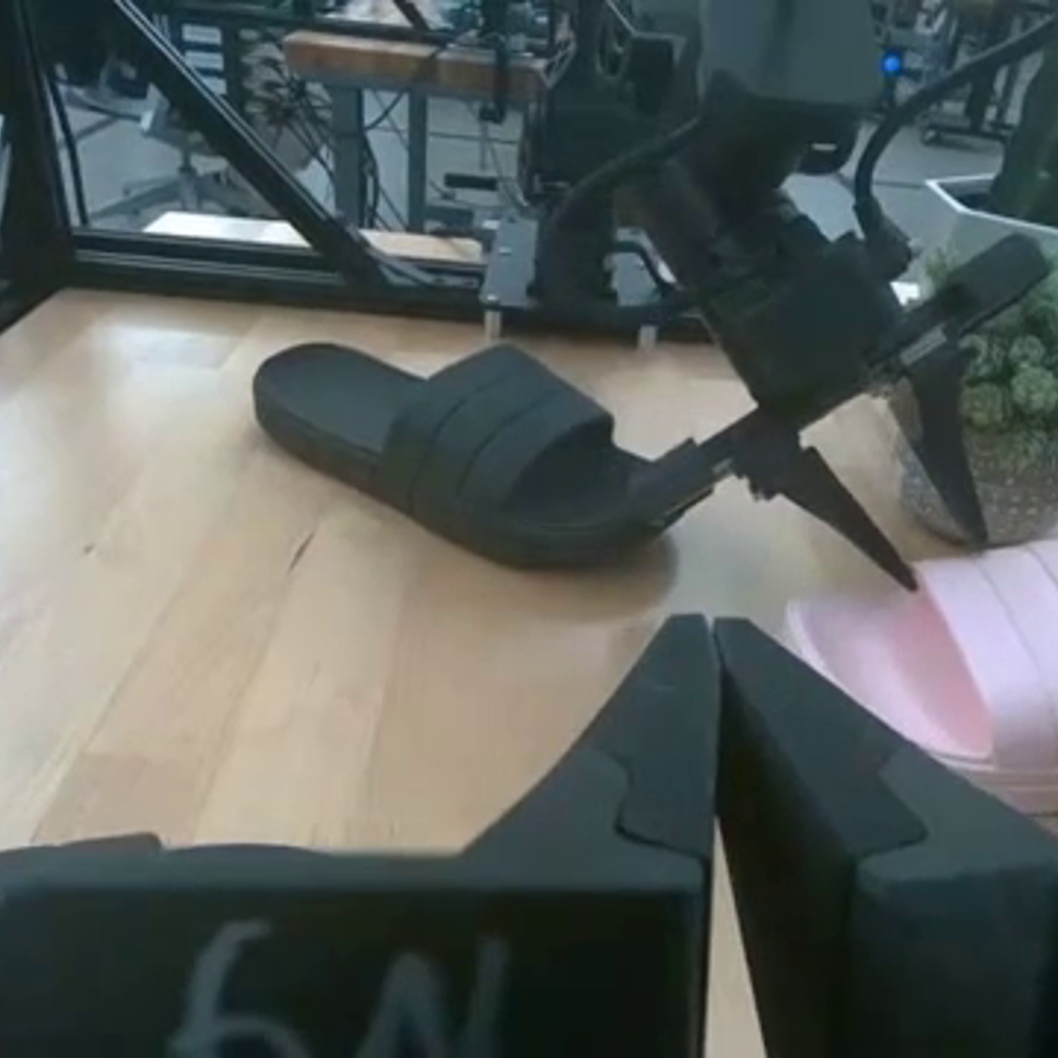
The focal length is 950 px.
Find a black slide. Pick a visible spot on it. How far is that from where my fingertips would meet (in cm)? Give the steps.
Where the fingertips would meet: pixel (705, 685), depth ~ 10.9 cm
Black slide: pixel (477, 445), depth ~ 42.6 cm
Forward = object depth - fingertip depth = 42.6 - 10.9 = 31.7 cm
Right of the fingertips ~ -7.1 cm
Down from the fingertips ~ -5.4 cm
Total distance = sqrt(forward**2 + right**2 + down**2) = sqrt(31.7**2 + (-7.1)**2 + (-5.4)**2) = 32.9 cm
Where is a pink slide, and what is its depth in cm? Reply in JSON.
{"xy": [991, 662], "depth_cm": 33.3}
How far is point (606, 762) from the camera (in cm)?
7.1
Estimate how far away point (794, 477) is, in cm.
37.3
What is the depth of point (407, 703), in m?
0.355
